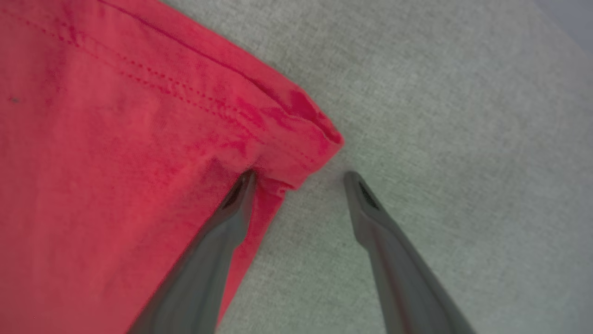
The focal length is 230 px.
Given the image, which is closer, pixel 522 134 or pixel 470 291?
pixel 522 134

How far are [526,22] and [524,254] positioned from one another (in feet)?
0.436

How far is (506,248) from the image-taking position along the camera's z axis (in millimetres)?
129

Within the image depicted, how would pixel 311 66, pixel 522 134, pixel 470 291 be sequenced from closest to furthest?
pixel 311 66 < pixel 522 134 < pixel 470 291

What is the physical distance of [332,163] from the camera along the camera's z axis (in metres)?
0.105

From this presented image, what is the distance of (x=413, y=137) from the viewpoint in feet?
0.340

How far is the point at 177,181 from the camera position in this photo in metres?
0.100

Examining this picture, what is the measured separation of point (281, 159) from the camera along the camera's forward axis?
0.096m

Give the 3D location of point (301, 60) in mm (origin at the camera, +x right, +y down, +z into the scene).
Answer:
(2, -42, 90)

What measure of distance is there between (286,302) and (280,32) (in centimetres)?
12.9

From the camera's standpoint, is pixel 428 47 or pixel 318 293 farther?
pixel 318 293

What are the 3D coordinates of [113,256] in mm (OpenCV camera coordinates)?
(-91, 46, 109)

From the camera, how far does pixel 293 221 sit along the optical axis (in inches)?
4.27

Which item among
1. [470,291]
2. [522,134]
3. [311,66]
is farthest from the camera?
[470,291]

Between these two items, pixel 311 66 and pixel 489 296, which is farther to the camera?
pixel 489 296

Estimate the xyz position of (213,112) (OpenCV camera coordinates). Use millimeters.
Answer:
(-34, -21, 93)

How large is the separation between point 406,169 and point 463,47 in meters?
0.059

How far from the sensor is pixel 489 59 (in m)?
0.098

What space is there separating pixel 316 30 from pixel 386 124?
50 millimetres

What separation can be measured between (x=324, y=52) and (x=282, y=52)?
17 millimetres

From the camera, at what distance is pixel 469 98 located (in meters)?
0.101

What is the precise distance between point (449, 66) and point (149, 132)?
132 millimetres

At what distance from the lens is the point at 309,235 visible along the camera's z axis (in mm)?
111
